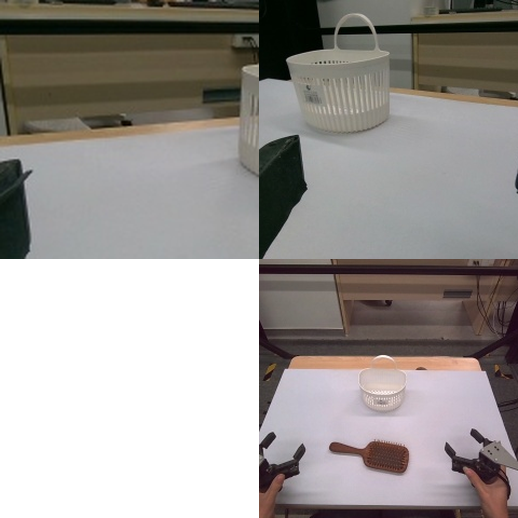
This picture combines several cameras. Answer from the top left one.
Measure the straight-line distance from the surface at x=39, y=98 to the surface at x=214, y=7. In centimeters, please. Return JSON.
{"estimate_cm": 95.1}

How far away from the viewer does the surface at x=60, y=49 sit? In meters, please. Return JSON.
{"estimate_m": 1.439}

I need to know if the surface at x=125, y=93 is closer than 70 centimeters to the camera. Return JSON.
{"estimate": false}

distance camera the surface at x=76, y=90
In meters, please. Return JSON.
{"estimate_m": 1.510}

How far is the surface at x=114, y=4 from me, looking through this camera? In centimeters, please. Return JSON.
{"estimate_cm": 164.8}

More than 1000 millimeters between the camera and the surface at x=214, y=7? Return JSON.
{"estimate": true}

